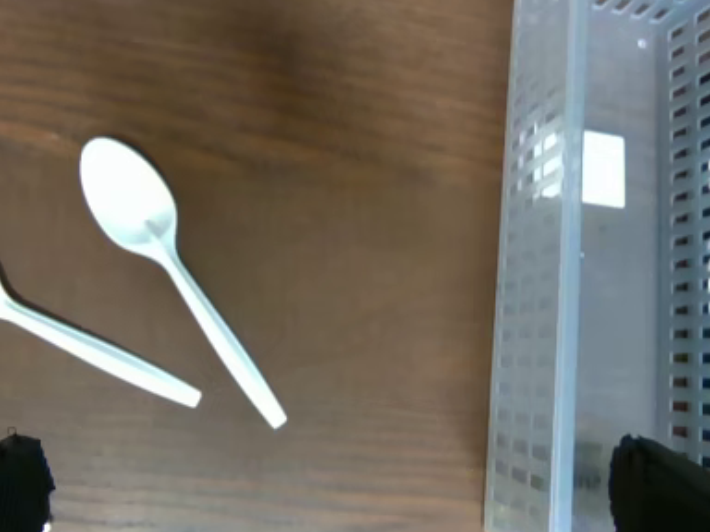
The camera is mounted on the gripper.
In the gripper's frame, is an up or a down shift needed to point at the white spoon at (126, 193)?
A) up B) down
B) down
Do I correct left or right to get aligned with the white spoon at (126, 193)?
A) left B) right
A) left
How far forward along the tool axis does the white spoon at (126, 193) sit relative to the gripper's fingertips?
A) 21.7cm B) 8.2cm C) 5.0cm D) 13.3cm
A) 21.7cm
